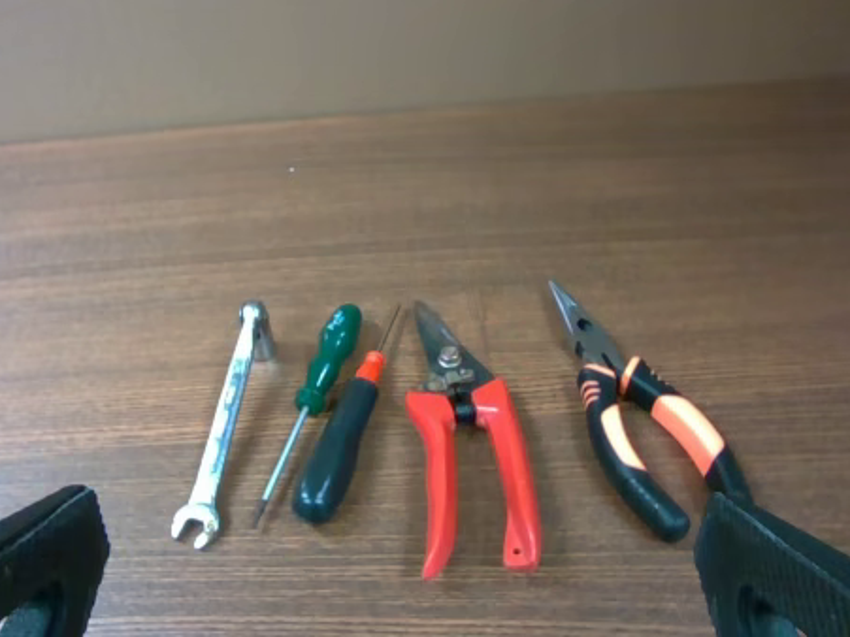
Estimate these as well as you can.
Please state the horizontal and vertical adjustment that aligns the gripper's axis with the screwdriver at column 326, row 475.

The in-plane displacement from the gripper axis to the screwdriver at column 326, row 475 amounts to 32 mm to the left and 109 mm down.

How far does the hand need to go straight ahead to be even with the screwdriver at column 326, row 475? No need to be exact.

Along where the gripper points, the separation between its tips and the screwdriver at column 326, row 475 is 136 mm.

